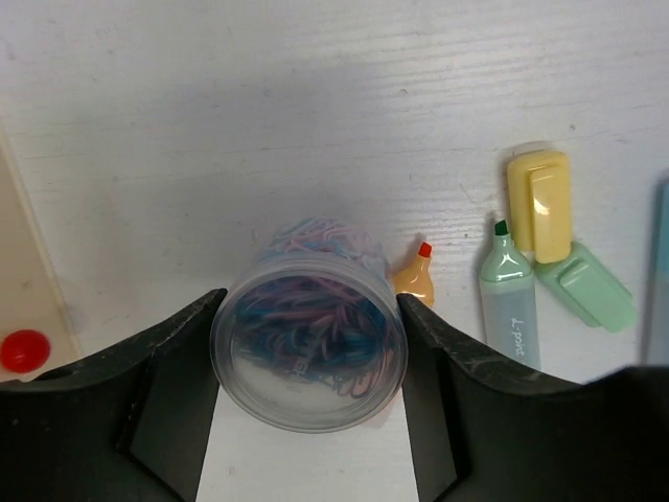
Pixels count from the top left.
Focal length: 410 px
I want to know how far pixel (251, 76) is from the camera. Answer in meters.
0.169 m or so.
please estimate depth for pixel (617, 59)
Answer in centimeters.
It's roughly 15.9 cm from the lens.
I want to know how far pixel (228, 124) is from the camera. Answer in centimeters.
Around 17.6 cm.
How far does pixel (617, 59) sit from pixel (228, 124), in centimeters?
Estimated: 15.9 cm.
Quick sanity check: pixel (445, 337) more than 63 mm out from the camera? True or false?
true
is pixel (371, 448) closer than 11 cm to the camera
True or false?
false
